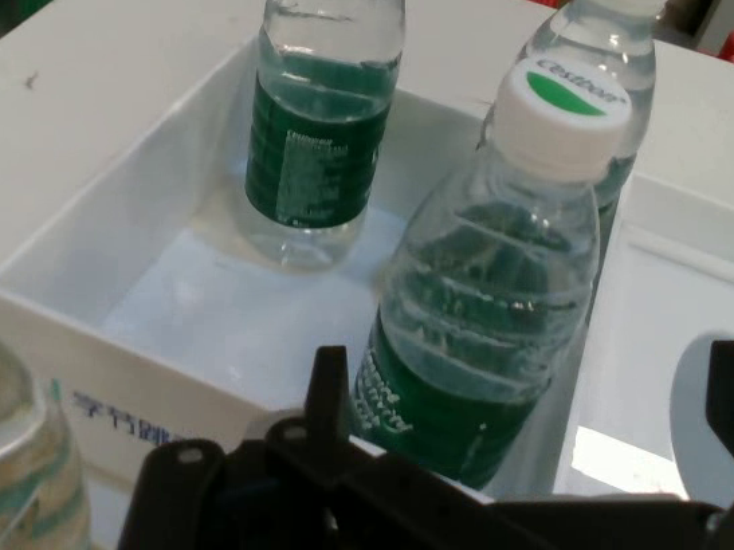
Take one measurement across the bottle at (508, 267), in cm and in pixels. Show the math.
True span ≈ 5.6 cm
Edge pixels: (410, 220), (586, 304)
Apparent span = sqrt((586 - 410)^2 + (304 - 220)^2) = 195 px
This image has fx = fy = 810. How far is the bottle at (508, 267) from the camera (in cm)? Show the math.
Depth = focal length * true span / apparent span = 810 * 5.6 / 195 = 23.3 cm
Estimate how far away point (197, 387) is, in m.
0.254
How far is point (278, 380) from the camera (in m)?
0.351
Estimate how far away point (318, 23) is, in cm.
31.4
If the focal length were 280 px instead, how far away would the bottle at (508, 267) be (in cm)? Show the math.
Depth = focal length * true span / apparent span = 280 * 5.6 / 195 = 8.0 cm
